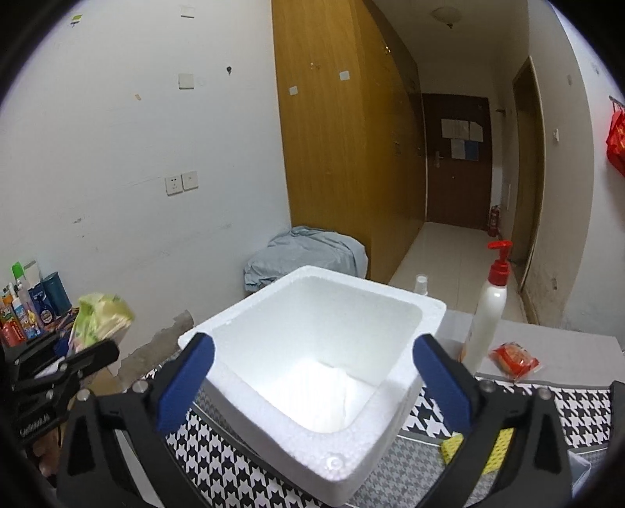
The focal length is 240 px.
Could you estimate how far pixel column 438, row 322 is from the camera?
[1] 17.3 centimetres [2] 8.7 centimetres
[1]
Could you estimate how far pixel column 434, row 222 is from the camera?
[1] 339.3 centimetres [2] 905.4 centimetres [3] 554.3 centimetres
[1]
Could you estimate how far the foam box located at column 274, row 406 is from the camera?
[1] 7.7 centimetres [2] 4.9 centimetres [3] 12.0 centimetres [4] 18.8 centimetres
[3]
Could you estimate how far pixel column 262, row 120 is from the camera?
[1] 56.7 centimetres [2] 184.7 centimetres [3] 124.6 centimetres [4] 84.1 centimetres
[3]
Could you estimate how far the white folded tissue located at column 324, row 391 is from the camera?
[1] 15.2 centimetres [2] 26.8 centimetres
[2]
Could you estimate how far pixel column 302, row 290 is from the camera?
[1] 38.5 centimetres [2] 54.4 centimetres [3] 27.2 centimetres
[3]
